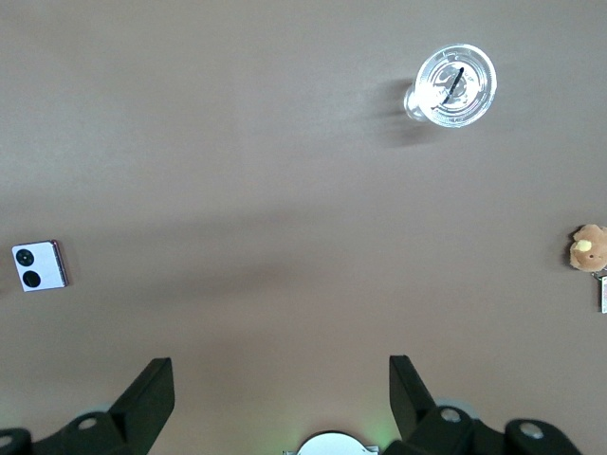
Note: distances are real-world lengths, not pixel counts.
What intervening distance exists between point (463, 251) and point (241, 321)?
1.344ft

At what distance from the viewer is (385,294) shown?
64.7 centimetres

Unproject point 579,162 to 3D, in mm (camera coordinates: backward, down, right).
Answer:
(-589, -108, 445)

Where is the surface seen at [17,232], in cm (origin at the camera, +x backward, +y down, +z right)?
(-64.1, 0.7, -50.9)

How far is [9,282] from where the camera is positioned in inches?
25.99

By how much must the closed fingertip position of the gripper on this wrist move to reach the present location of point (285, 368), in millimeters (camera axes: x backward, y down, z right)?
(-519, 200, -28)

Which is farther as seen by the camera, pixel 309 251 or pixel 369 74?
pixel 309 251

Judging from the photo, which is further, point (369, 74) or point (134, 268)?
point (134, 268)

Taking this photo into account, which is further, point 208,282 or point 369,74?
point 208,282

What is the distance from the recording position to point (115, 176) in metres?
0.62

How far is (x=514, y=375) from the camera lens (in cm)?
67.3

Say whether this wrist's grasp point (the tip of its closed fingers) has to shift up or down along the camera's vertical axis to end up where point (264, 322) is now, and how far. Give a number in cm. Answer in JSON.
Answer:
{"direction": "down", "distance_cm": 11.0}

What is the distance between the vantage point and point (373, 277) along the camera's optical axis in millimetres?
641

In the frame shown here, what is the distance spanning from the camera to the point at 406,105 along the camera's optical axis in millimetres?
579

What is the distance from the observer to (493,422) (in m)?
0.69

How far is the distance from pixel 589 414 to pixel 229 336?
2.267 feet

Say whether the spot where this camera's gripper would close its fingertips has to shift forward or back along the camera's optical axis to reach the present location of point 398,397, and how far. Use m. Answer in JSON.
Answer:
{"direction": "back", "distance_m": 0.027}

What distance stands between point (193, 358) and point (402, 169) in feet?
1.67

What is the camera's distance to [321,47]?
566 mm

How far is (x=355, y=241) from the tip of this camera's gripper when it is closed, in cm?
47.6

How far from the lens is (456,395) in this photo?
2.247 feet

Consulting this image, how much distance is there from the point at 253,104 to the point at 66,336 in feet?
1.80

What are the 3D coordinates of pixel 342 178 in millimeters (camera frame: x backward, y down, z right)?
(-607, -83, 61)

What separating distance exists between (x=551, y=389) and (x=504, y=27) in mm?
637

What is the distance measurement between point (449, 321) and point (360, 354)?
6.64 inches
